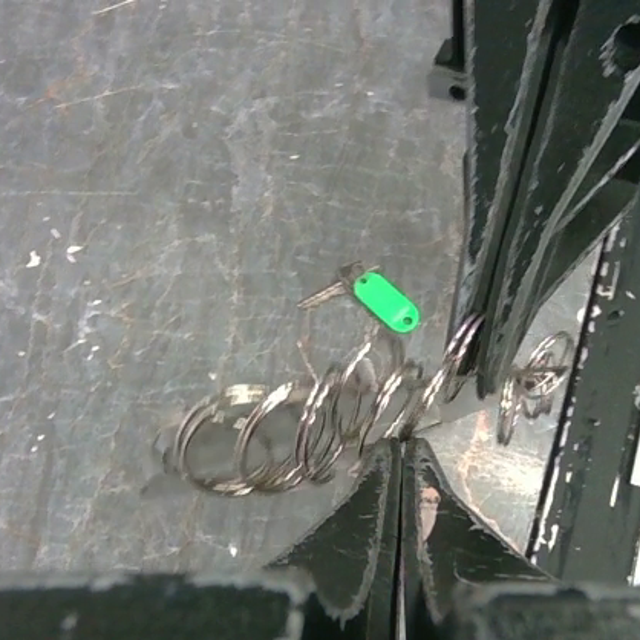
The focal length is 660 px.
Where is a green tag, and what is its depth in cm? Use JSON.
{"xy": [383, 299], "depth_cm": 42.9}
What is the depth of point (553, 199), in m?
0.142
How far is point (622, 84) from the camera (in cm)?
13.2
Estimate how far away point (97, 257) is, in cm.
42.5
